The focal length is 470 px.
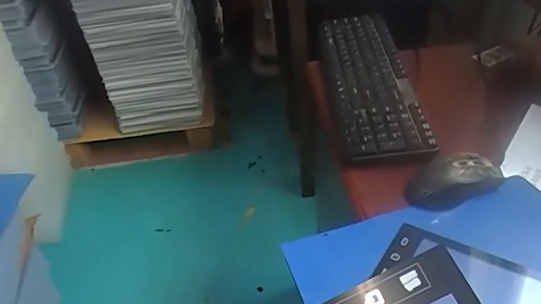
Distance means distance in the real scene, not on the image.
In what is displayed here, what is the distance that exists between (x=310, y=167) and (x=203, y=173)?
35.9 centimetres

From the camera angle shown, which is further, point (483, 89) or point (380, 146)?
point (483, 89)

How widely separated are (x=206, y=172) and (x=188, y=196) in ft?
0.32

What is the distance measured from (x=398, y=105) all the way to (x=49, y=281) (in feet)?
3.35

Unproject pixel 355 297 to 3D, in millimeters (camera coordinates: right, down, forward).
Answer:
(51, 87, 280)

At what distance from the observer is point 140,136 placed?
5.113ft

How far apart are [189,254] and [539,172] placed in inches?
39.93

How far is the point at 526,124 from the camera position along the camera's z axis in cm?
65.9

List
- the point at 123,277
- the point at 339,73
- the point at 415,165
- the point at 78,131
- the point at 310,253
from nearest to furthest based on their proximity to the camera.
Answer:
the point at 310,253 < the point at 415,165 < the point at 339,73 < the point at 123,277 < the point at 78,131

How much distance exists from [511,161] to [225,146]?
105.6 cm

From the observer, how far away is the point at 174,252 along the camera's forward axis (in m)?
1.39

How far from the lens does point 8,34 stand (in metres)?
1.37

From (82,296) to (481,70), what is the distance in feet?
3.87

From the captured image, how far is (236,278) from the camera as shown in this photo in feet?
4.17

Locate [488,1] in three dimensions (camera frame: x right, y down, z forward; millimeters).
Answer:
(462, -319, 1001)

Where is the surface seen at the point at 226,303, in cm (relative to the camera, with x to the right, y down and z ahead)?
(-11.6, 40.4, 126.0)

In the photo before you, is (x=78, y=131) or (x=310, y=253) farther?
(x=78, y=131)

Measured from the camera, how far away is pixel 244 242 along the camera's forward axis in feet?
4.42

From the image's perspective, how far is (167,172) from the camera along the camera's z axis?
155.6cm

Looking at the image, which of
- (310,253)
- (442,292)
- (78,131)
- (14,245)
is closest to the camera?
(442,292)

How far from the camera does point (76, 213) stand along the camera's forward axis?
57.96 inches

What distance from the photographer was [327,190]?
1343 mm

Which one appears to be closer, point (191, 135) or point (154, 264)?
point (154, 264)
